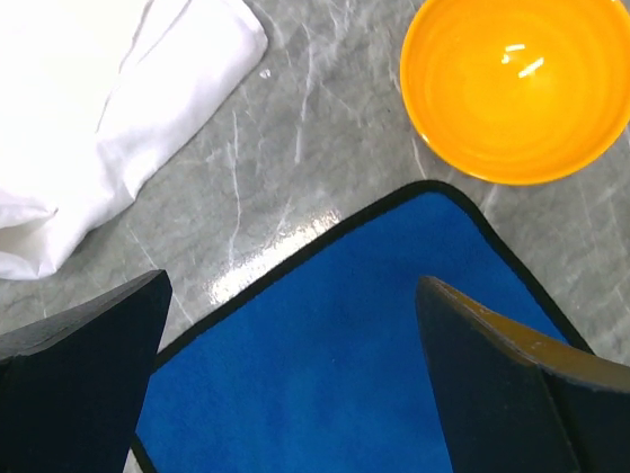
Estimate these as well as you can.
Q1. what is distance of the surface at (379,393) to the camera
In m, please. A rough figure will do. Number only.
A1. 0.28

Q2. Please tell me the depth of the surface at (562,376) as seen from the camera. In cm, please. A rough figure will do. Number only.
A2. 7

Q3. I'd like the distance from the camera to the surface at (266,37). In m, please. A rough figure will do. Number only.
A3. 0.29

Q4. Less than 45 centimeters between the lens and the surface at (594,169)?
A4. Yes.

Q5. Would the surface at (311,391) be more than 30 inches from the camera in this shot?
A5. No.

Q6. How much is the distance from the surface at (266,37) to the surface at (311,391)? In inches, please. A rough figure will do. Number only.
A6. 9

